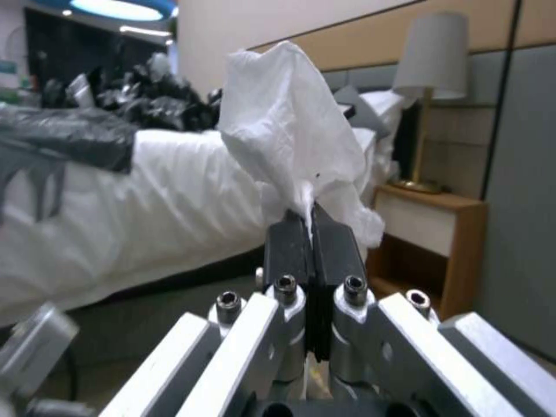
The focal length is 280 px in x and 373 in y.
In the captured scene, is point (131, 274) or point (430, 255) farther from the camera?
point (430, 255)

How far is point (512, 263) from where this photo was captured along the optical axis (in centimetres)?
126.5

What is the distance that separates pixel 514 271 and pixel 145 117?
1.623 meters

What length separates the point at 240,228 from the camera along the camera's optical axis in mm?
898

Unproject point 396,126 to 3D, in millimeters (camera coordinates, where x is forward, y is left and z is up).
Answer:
(1530, -646, 332)

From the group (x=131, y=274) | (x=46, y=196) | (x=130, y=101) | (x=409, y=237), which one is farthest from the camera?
(x=409, y=237)

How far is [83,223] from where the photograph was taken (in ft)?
2.079

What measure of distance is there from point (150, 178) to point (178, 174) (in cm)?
7.2

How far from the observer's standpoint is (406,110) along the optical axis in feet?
5.025

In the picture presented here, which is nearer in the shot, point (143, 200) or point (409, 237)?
point (143, 200)

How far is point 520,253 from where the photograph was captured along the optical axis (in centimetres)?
123.7

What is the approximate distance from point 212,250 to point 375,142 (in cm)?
88.2

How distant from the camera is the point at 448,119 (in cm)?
139.4

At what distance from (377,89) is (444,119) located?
1.354 ft

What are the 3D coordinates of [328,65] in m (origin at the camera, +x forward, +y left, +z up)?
(1.938, -0.351, 0.732)

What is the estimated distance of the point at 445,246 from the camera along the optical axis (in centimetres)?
115.3

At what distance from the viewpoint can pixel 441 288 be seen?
145.2 cm

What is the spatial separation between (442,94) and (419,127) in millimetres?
162

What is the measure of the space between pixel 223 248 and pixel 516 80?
132.6 cm

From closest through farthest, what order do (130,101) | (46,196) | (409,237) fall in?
1. (46,196)
2. (130,101)
3. (409,237)

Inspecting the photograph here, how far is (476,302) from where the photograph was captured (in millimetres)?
1394

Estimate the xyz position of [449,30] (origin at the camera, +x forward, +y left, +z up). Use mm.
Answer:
(1199, -740, 570)

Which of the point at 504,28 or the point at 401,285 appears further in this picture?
the point at 401,285
